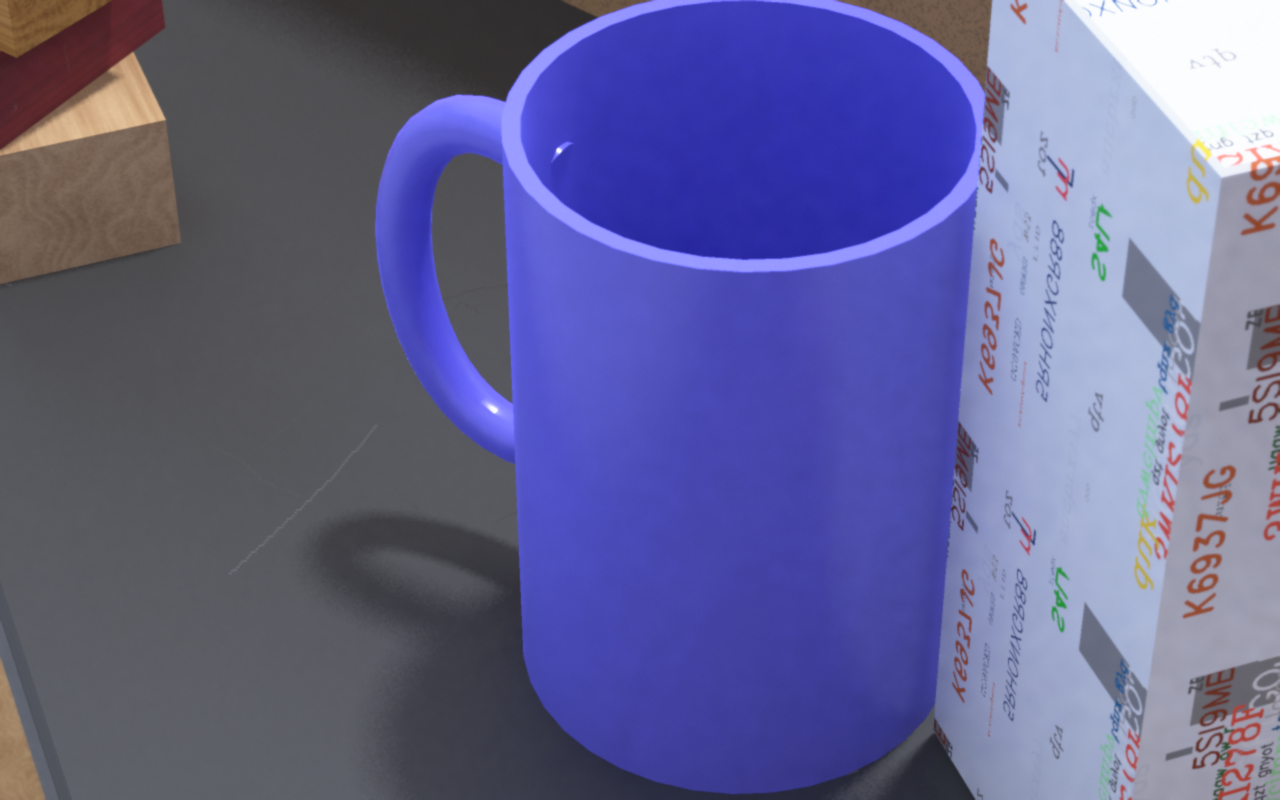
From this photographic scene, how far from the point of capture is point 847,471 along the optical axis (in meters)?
0.48

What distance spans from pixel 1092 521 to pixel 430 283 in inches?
5.90

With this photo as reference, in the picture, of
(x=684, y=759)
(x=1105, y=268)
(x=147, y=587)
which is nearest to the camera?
(x=1105, y=268)

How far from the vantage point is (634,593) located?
495mm

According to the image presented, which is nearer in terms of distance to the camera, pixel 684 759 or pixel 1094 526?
pixel 1094 526

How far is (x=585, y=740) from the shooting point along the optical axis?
0.53m

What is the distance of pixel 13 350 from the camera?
615mm

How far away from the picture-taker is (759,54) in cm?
51.1

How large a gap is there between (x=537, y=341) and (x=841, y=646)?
0.243 ft

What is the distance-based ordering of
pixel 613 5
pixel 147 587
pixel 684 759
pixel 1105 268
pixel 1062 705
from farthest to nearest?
pixel 613 5 → pixel 147 587 → pixel 684 759 → pixel 1062 705 → pixel 1105 268

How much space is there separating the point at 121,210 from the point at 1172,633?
28.3 centimetres

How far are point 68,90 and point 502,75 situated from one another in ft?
0.36

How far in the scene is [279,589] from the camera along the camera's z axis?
559 millimetres

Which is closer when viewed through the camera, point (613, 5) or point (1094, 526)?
point (1094, 526)

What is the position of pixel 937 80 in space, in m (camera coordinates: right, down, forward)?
(0.049, -0.052, 0.493)

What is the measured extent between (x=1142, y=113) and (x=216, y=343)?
269 millimetres

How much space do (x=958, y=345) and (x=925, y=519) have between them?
1.31 inches

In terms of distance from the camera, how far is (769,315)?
17.81 inches

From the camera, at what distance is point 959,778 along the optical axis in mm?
522

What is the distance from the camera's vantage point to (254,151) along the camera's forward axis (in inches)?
26.32

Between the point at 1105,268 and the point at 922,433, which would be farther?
the point at 922,433

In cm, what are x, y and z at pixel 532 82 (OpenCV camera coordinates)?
(-1.7, -5.1, 48.6)

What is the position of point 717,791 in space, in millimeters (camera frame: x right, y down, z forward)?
(13, 68, 519)
